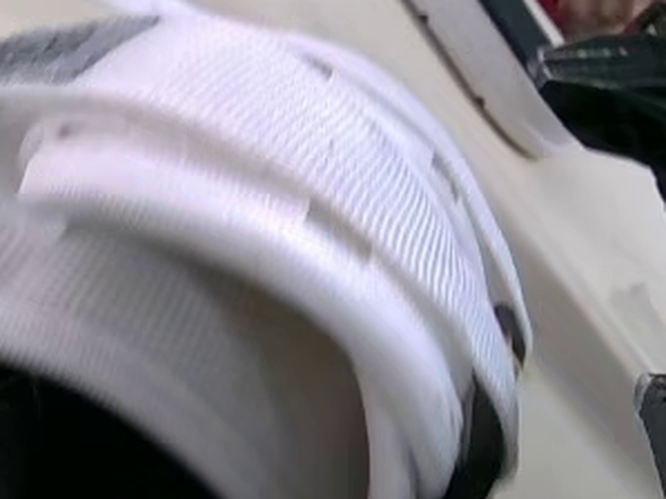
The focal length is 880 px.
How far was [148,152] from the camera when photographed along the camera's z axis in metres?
0.086

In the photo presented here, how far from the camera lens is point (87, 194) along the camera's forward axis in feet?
0.274

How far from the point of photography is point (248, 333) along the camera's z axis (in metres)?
0.086

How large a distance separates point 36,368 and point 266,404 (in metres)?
0.025

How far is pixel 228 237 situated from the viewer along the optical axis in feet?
0.265

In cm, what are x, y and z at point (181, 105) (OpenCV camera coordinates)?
(-1.5, -1.4, 8.7)

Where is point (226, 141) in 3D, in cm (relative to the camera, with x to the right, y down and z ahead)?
(-1.0, -1.0, 8.5)

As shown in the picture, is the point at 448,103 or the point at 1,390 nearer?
the point at 1,390

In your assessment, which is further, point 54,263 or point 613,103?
point 613,103

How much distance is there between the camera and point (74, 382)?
88mm

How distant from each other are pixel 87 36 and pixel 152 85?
1.9 cm

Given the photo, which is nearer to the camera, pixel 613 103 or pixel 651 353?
pixel 613 103

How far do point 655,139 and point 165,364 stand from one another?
8.20 inches

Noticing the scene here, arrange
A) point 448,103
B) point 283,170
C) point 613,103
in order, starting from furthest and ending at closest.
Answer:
point 448,103, point 613,103, point 283,170

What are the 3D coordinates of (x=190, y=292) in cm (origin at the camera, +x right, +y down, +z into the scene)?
(-1.4, 0.4, 8.6)

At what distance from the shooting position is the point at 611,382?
333 millimetres

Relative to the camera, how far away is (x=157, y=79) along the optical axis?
0.091 m

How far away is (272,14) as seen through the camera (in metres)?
0.275

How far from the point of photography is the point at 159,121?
3.43 inches

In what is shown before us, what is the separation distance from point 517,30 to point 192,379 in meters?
0.341

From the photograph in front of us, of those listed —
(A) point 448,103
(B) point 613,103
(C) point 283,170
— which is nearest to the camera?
(C) point 283,170

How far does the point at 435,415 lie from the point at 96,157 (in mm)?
42
